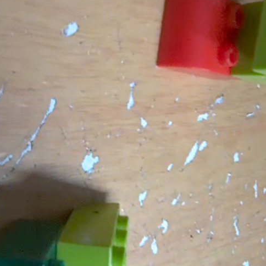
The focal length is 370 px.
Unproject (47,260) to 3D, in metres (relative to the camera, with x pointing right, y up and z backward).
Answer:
(-0.028, -0.039, -0.114)

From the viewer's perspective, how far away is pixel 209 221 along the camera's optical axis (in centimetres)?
24.1

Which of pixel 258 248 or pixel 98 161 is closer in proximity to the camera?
pixel 98 161

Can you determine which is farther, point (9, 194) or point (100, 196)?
point (100, 196)

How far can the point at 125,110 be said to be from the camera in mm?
177

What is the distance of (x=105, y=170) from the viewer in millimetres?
172

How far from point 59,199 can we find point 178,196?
8.2 cm

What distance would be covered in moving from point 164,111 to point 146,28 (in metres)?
0.04

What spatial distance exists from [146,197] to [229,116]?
77 mm

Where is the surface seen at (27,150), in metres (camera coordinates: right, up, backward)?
(-0.042, -0.007, -0.140)

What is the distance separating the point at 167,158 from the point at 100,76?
0.06m

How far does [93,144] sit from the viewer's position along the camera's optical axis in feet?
0.54

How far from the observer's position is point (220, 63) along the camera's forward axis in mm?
188

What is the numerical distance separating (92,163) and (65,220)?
0.087 feet

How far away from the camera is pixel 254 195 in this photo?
278 mm

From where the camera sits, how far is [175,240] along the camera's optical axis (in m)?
0.22

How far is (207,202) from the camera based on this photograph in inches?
9.32

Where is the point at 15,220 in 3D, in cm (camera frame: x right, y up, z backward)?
(-4.7, -3.3, -14.0)

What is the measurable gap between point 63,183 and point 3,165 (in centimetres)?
3.1

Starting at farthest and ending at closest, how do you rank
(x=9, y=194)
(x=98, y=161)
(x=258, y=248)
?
1. (x=258, y=248)
2. (x=98, y=161)
3. (x=9, y=194)

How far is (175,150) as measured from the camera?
8.18 inches

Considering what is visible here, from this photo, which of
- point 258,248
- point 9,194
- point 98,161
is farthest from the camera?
point 258,248
